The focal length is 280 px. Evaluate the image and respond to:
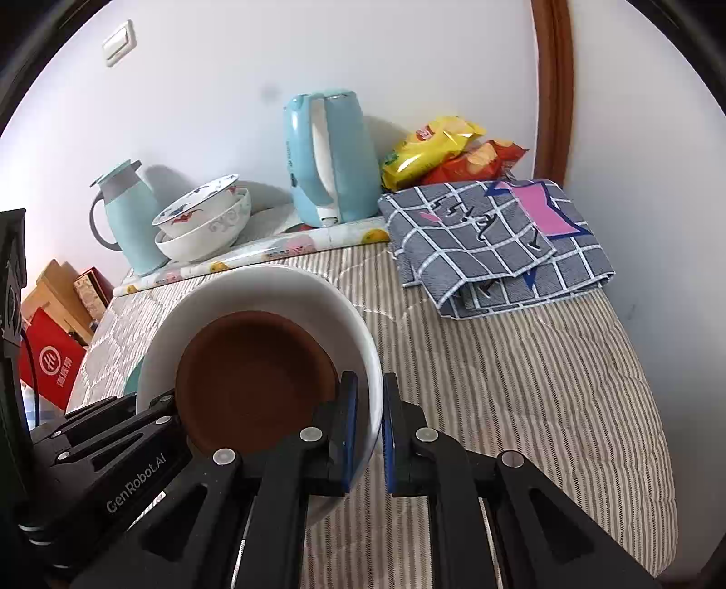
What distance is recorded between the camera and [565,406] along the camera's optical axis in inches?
7.89

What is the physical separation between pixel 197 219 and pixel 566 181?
0.698 m

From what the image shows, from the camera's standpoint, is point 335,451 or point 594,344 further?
point 594,344

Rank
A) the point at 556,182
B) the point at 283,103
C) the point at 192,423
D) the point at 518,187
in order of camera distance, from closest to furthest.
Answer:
the point at 192,423 → the point at 518,187 → the point at 283,103 → the point at 556,182

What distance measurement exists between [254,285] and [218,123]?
0.481 meters

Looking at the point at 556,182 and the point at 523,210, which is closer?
the point at 523,210

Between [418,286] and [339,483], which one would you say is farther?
[418,286]

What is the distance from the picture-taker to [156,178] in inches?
17.19

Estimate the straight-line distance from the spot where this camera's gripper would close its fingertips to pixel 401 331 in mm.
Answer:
161

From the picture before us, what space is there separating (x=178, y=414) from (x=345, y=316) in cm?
9.1

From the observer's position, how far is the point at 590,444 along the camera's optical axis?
170 mm

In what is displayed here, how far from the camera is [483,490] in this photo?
0.203 feet

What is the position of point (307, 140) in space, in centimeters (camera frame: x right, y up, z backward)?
(-6.9, 19.2, -27.1)

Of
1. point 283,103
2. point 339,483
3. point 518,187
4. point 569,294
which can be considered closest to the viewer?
point 339,483

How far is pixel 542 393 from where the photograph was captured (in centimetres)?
21.4

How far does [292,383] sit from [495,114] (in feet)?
1.880

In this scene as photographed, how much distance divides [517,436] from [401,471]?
18.7 cm

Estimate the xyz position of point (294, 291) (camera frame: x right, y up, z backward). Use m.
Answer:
(-0.036, 0.009, -0.132)

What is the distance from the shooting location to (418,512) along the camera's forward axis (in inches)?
6.78

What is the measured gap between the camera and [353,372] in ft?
0.368

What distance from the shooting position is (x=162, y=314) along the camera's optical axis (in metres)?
0.371

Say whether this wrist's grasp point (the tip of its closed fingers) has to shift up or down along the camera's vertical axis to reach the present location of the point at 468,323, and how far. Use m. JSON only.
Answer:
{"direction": "up", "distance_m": 0.022}

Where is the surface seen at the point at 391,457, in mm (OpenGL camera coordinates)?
(6, -42, -72)

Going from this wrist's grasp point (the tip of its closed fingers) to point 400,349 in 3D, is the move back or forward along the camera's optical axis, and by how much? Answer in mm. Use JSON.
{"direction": "forward", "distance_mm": 142}

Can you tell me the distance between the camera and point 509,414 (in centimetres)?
21.1

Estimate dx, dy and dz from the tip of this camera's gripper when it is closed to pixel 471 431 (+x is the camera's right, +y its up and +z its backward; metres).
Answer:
(0.086, -0.067, -0.079)

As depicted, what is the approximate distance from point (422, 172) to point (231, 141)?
365mm
